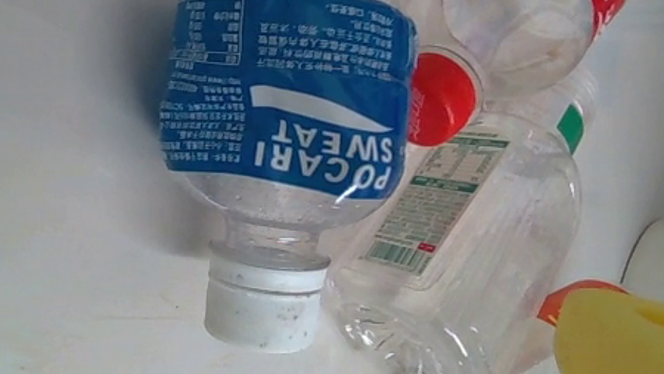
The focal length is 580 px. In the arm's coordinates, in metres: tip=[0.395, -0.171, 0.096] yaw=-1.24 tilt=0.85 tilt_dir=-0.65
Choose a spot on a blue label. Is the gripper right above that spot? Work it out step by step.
Blue label: at (292, 74)
Where the gripper would land: (63, 238)
Error right in the picture ≈ 0.030 m
Error up in the picture ≈ 0.041 m
Picture right, in the arm's axes = (cos(yaw), sin(yaw)) = (cos(-1.24), sin(-1.24)) = (0.325, -0.946)
Picture up, in the arm's axes = (-sin(yaw), cos(yaw)) = (0.946, 0.325)
Move = error right · picture right + error up · picture up = 0.030 · (0.325, -0.946) + 0.041 · (0.946, 0.325) = (0.049, -0.015) m
Target = tip + move = (0.395, -0.171) + (0.049, -0.015) = (0.444, -0.186) m
Length of the move = √(0.049² + (-0.015)²) = 0.051 m
Lined up (within 0.02 m)? 0.051 ≥ 0.02, so no
